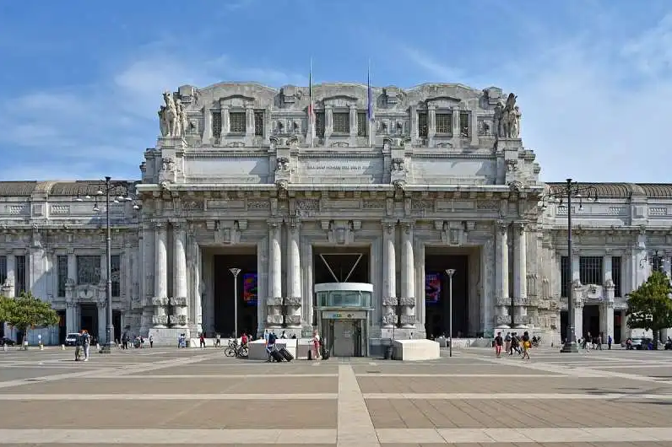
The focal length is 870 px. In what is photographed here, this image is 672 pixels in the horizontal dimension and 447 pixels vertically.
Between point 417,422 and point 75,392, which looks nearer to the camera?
point 417,422

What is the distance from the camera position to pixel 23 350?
6978cm

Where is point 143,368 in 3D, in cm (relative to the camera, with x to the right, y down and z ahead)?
(-860, 649, 3883)

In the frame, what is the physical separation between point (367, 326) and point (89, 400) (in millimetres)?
27858

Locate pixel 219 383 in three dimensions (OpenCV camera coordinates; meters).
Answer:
(-3.87, 5.34, 29.07)

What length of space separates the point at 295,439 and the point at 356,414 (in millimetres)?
3874

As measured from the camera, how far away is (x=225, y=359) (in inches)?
1943

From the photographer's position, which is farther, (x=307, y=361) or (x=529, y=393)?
(x=307, y=361)

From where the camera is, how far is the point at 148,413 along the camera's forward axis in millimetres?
19587

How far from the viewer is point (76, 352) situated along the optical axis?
4723 cm

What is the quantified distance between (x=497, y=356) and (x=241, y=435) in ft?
131

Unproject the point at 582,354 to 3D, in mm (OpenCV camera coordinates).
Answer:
(16099, 8591, 57042)

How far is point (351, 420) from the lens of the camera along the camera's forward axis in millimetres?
18326

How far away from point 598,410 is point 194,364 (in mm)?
26614

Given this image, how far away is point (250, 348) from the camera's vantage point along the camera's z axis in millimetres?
49054

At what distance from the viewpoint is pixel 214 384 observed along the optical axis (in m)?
28.6

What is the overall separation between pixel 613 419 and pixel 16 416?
12847mm

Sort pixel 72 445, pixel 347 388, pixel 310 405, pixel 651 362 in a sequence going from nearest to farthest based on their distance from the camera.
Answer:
pixel 72 445 → pixel 310 405 → pixel 347 388 → pixel 651 362

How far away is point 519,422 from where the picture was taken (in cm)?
1795

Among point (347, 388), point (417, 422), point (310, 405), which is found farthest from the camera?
point (347, 388)

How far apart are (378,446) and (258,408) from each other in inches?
253

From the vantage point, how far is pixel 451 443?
1527cm
